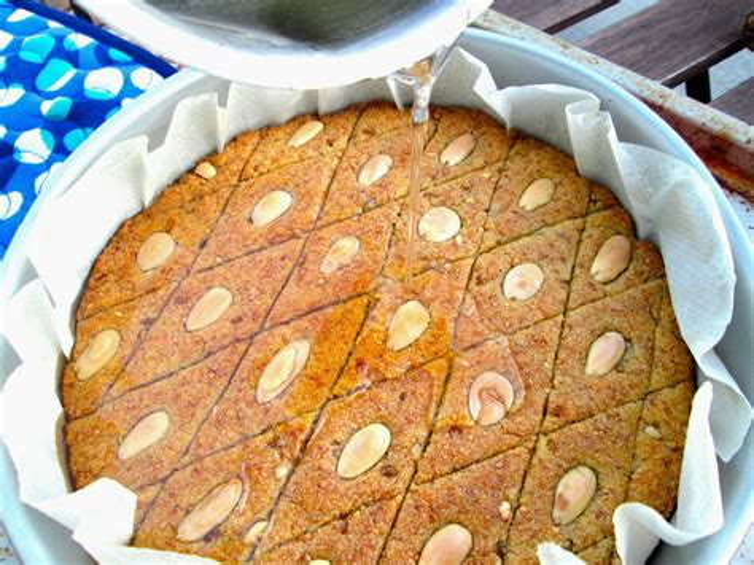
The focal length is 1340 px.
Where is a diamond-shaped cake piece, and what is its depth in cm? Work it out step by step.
Position in the image: (210, 314)
Edge pixels: (108, 395), (301, 244)
Size in the image = sqrt((301 - 108)**2 + (395 - 244)**2) = 245 px
Real size ~ 9.5 cm
Depth = focal length * real size / size in the image = 1340 * 9.5 / 245 = 52.0 cm
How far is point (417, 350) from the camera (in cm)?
50.6
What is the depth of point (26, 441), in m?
0.470
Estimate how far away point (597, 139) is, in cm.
53.8
